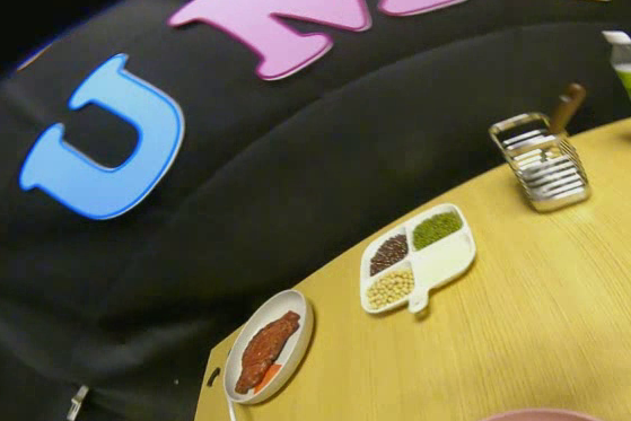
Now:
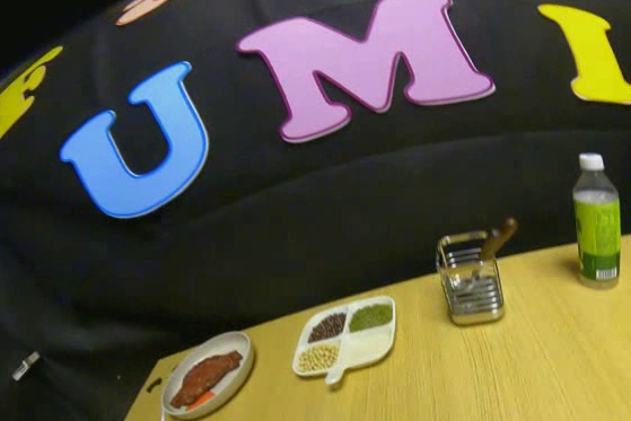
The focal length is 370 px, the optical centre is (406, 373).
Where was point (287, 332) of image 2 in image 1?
[342, 272]
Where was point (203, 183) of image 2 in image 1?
[192, 147]
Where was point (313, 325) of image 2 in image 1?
[370, 256]
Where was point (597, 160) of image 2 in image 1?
[622, 36]
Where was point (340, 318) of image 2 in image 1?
[399, 240]
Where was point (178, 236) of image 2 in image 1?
[185, 212]
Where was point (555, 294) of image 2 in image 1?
out of view
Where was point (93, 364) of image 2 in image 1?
[144, 375]
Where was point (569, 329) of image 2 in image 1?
out of view
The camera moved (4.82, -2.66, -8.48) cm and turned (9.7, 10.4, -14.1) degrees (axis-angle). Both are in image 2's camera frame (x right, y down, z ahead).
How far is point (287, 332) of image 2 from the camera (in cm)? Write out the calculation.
Match in image 1: (342, 272)
Lens distortion: too large to triangulate
Depth ≈ 64.1 cm
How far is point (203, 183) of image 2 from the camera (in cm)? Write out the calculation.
Match in image 1: (192, 147)
Lens distortion: too large to triangulate
Depth ≈ 47.8 cm
